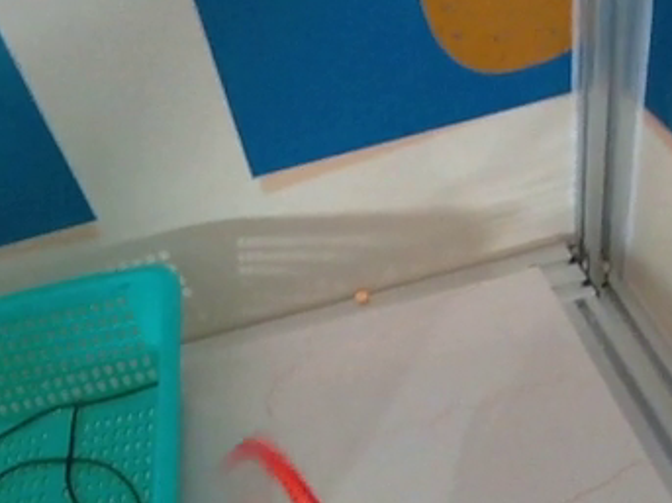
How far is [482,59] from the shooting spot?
569mm

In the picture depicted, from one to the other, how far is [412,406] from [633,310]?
204 millimetres

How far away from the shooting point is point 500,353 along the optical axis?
58.0cm

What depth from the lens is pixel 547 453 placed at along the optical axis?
19.92 inches

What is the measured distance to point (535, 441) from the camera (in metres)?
0.516

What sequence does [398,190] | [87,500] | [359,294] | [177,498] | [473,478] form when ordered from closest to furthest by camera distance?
[177,498]
[473,478]
[87,500]
[398,190]
[359,294]

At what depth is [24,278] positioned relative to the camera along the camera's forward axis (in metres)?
0.617

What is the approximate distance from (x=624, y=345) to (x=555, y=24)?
241 mm

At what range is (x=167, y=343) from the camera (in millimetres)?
512

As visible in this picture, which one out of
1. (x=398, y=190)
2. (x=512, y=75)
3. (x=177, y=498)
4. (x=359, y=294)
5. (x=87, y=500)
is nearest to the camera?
(x=177, y=498)

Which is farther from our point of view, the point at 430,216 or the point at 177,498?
the point at 430,216

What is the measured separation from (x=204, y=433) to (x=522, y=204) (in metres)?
0.323

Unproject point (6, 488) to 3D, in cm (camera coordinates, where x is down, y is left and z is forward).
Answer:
(18.0, 25.1, 56.9)

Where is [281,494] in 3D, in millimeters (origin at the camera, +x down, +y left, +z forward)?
(168, 38, 521)

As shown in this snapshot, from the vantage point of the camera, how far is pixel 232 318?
0.679 meters

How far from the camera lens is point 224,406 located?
594mm

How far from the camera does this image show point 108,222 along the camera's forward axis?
59.9cm

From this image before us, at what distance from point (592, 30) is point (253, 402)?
0.368 meters

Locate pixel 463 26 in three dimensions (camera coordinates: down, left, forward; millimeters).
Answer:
(-156, -89, 550)

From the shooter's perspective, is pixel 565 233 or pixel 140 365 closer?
pixel 140 365

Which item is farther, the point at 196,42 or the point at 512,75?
the point at 512,75

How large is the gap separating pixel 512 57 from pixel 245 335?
1.022ft

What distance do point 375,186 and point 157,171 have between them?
0.169m
